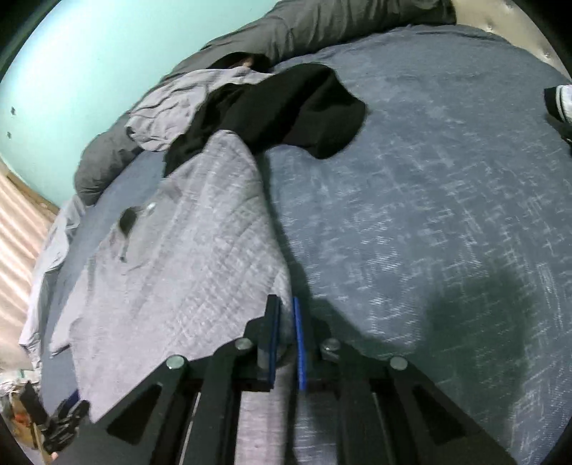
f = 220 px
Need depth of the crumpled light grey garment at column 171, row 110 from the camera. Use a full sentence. The picture puts the crumpled light grey garment at column 171, row 110 at a depth of 0.453 m.
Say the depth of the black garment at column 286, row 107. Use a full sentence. The camera's distance to the black garment at column 286, row 107 comes out to 0.190 m.
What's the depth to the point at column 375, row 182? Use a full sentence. From the look of it, the point at column 375, row 182 is 0.145 m from the camera.
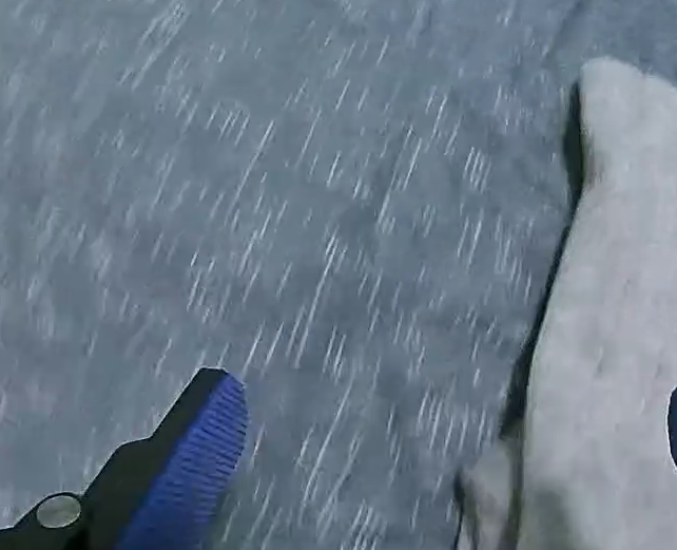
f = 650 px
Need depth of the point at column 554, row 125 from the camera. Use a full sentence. The picture puts the point at column 554, row 125 at a depth of 0.276 m.
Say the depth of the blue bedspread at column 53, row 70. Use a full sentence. The camera's distance to the blue bedspread at column 53, row 70 comes out to 0.201 m.
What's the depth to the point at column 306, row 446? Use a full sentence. From the look of it, the point at column 306, row 446 is 0.178 m from the camera.
